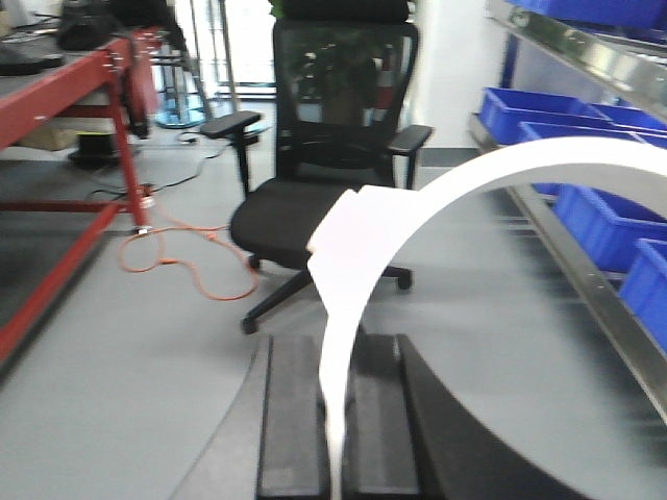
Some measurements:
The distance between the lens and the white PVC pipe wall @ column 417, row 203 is 0.11 m.
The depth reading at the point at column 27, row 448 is 1.32 m.
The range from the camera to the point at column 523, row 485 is 0.07 m.
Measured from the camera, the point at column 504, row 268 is 2.09 m away.
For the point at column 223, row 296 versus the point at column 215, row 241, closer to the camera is the point at column 223, row 296.
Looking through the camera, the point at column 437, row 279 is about 2.02 m away.
